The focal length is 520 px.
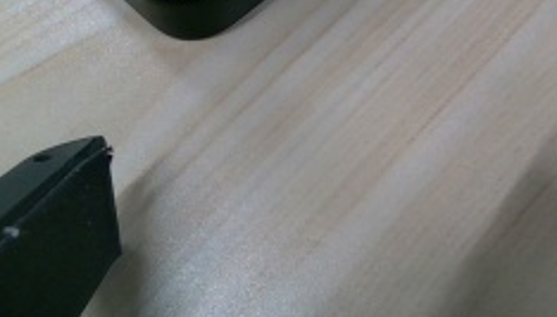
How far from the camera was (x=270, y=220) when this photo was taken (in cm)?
10.1

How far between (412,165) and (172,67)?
0.056m

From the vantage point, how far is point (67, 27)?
0.396 feet

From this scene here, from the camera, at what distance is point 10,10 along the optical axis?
0.123 meters

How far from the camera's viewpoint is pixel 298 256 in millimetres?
98

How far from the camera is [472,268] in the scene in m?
0.095

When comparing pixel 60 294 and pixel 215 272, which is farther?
pixel 215 272

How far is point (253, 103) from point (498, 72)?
2.14 inches

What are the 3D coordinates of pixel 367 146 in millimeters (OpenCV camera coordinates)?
(18, -3, 105)

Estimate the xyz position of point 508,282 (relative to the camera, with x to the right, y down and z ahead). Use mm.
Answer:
(42, 23, 94)

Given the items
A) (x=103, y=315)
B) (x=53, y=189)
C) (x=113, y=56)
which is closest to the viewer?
(x=53, y=189)

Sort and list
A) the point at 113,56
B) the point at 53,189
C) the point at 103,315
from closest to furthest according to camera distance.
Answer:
the point at 53,189, the point at 103,315, the point at 113,56

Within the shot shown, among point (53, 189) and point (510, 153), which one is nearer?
point (53, 189)

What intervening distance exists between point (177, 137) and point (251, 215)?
0.076 feet

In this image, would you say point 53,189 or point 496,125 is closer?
point 53,189

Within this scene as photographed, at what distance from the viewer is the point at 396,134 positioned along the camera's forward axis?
0.106 meters

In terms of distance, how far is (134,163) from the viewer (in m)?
0.107

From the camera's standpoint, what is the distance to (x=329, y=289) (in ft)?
0.312

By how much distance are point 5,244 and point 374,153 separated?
0.220ft

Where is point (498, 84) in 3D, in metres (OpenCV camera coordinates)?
(0.048, -0.016, 0.109)

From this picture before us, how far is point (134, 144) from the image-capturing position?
0.108m

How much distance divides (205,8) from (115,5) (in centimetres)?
2.6
